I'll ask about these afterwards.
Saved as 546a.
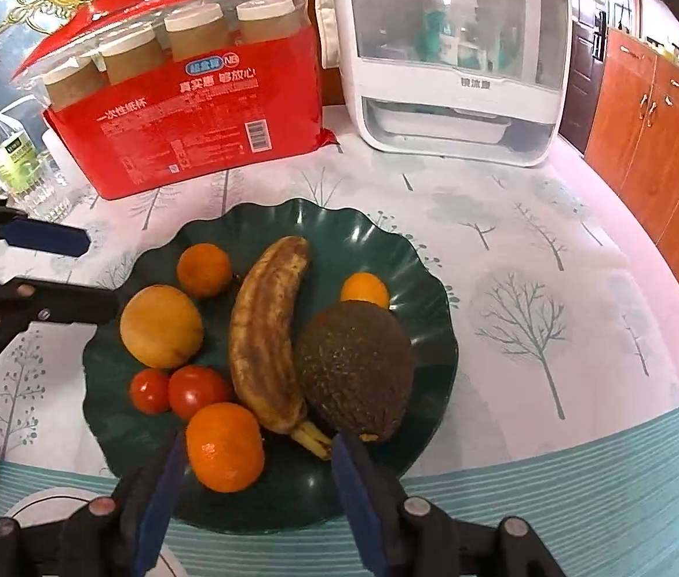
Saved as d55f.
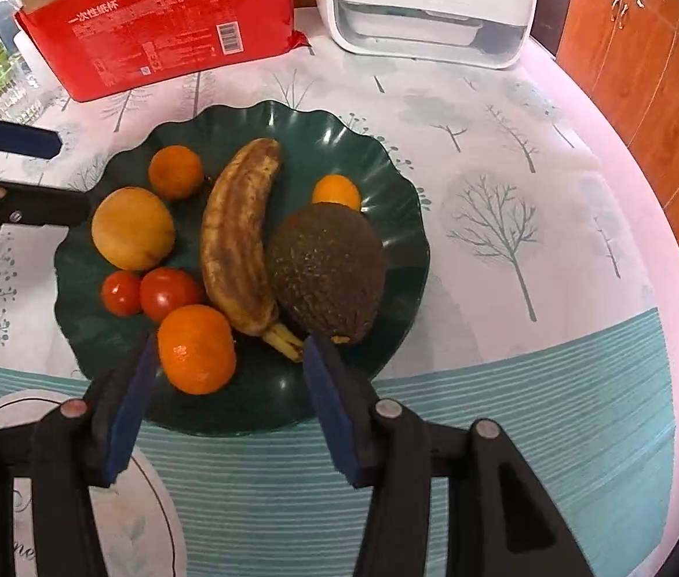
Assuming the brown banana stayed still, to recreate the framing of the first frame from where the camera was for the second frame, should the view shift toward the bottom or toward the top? toward the top
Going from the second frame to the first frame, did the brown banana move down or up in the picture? down
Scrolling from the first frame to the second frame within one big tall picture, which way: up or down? down
